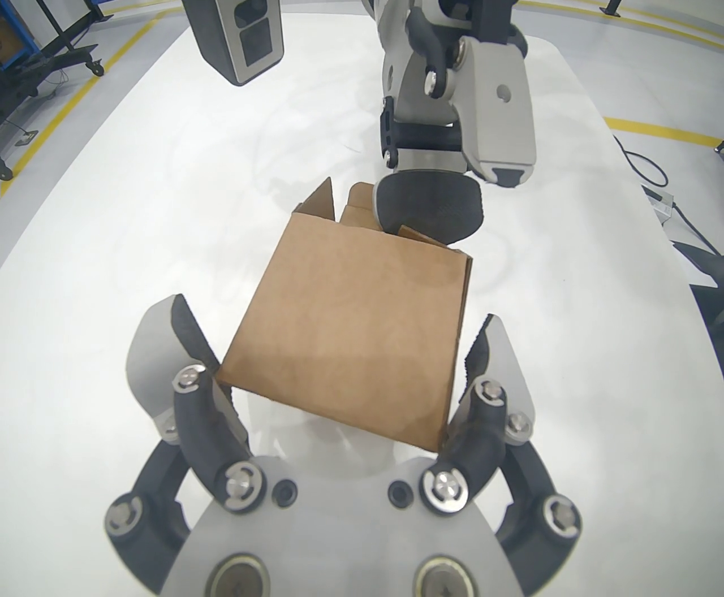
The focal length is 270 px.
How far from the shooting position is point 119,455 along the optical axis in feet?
0.501

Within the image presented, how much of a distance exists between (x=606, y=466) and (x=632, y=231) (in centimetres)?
20.9

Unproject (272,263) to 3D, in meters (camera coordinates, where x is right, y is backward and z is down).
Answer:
(-0.031, -0.116, -0.017)

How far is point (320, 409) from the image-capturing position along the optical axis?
90 millimetres

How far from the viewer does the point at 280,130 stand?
280mm

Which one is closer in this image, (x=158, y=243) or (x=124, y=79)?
(x=158, y=243)

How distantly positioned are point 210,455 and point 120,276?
21.3 centimetres

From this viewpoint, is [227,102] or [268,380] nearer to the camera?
[268,380]

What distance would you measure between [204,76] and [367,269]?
0.403 m

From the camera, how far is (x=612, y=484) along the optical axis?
145 millimetres

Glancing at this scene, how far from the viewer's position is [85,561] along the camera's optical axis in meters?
0.128

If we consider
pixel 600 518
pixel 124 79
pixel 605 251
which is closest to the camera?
pixel 600 518

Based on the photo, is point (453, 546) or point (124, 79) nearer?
point (453, 546)

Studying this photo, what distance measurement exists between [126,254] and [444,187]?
244mm

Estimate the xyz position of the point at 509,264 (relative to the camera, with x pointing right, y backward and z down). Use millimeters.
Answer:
(130, -212, -30)

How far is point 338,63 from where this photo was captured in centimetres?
33.8

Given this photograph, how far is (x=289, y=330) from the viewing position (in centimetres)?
10.1

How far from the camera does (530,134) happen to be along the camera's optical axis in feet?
0.272

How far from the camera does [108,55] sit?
68.44 inches

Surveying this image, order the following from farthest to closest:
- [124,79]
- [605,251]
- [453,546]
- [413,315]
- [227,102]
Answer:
1. [124,79]
2. [227,102]
3. [605,251]
4. [413,315]
5. [453,546]

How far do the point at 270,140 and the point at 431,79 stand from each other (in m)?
0.224

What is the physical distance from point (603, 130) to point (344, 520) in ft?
1.519

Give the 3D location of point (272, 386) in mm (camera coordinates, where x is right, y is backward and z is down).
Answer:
(-25, -93, 29)
